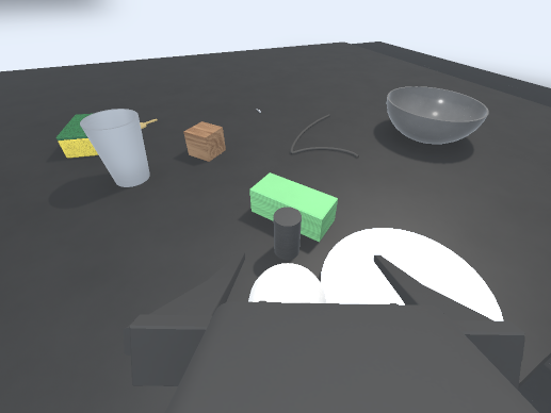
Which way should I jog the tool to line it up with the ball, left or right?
Left

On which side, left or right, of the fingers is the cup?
Left

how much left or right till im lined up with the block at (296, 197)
Left 0.4 centimetres

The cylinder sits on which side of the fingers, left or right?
Left

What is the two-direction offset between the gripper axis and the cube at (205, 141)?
Left 15.0 centimetres, up 7.6 centimetres

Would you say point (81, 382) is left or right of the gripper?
Left

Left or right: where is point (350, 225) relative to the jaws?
Right

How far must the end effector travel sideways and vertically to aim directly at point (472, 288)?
Right 17.2 centimetres, down 8.1 centimetres

